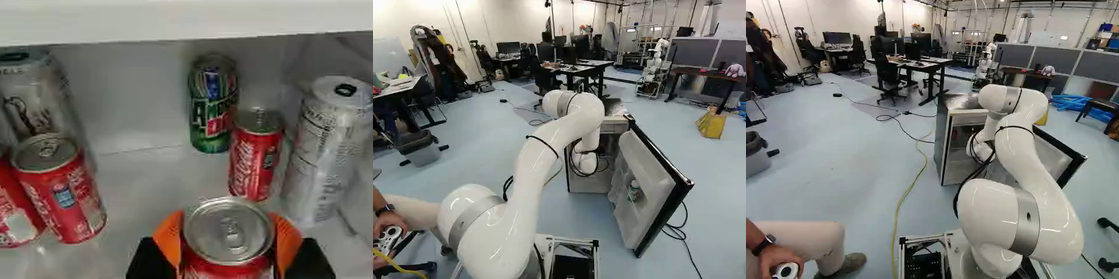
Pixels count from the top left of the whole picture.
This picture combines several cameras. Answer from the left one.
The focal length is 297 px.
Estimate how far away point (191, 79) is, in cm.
36.0
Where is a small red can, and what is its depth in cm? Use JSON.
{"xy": [255, 158], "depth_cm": 31.4}
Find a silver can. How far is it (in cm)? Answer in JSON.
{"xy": [32, 94], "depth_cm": 26.9}
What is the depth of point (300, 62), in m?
0.389
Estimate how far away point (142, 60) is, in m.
0.368
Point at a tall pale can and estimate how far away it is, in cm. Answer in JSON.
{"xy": [328, 151], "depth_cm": 25.8}
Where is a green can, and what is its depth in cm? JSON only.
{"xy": [214, 106], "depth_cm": 36.7}
